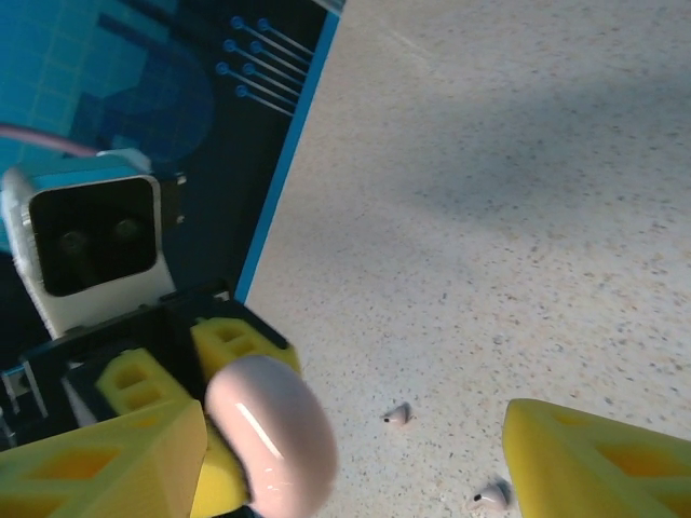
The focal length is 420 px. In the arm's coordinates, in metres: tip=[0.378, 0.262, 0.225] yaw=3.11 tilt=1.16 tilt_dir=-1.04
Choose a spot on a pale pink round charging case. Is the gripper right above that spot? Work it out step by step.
Pale pink round charging case: pixel (271, 433)
Going straight down, the gripper lands at: (676, 437)
Offset right in the picture ≈ -0.028 m
Offset up in the picture ≈ -0.002 m
Picture right, in the arm's axes = (cos(yaw), sin(yaw)) = (cos(3.11), sin(3.11)) = (-1.000, 0.032)
Picture up, in the arm's axes = (-sin(yaw), cos(yaw)) = (-0.032, -1.000)
Move = offset right * picture right + offset up * picture up = -0.028 * (-1.000, 0.032) + (-0.002) * (-0.032, -1.000) = (0.028, 0.001) m
Goal = tip + move = (0.378, 0.262) + (0.028, 0.001) = (0.406, 0.263) m
Length of the move = sqrt(0.028^2 + 0.001^2) = 0.028 m
Lined up (within 0.02 m)? 0.028 >= 0.02, so no
